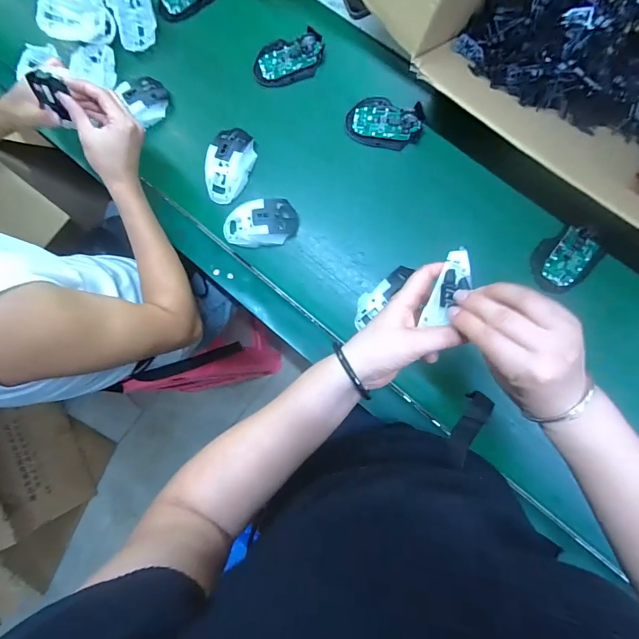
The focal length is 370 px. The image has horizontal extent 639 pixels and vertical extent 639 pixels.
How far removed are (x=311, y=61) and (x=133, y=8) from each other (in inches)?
12.39

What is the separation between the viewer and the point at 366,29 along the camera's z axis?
0.580m

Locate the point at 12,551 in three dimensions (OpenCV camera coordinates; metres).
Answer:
(-0.928, 0.700, 1.105)

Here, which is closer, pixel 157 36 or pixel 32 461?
pixel 157 36

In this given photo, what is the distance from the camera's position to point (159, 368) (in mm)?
699

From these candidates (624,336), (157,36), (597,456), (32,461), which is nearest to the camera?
(597,456)

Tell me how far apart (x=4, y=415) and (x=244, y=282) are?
117.7cm

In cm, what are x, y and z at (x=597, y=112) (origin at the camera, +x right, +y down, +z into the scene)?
(36.7, -27.4, 48.3)

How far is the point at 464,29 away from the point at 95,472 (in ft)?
5.625

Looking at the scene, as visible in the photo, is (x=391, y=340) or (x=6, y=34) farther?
(x=6, y=34)

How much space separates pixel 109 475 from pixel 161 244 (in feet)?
4.081

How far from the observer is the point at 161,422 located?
4.477 feet

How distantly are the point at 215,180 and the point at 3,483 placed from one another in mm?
1094

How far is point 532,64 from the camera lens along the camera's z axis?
453 mm

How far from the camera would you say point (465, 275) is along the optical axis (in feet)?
1.058

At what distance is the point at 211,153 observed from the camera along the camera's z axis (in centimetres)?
55.9

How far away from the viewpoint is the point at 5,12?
27.22 inches

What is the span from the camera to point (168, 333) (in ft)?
1.769

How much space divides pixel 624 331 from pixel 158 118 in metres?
0.785

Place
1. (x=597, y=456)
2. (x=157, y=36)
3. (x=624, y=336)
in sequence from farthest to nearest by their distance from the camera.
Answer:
(x=157, y=36)
(x=624, y=336)
(x=597, y=456)

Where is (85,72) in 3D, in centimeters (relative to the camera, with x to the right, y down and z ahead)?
(-40.7, -42.9, 63.5)

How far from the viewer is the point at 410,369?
0.554m
